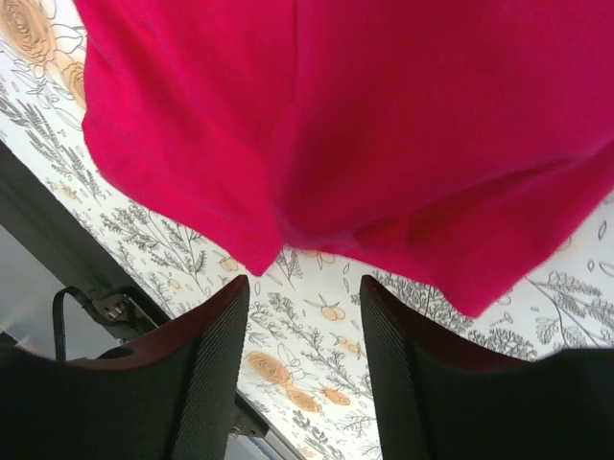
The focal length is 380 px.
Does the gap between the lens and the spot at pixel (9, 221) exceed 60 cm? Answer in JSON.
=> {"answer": false}
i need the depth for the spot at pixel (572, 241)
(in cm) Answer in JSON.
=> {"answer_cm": 13.4}
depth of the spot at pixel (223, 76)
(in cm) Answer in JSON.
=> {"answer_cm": 13.2}
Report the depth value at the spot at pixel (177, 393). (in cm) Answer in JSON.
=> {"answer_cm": 6.8}
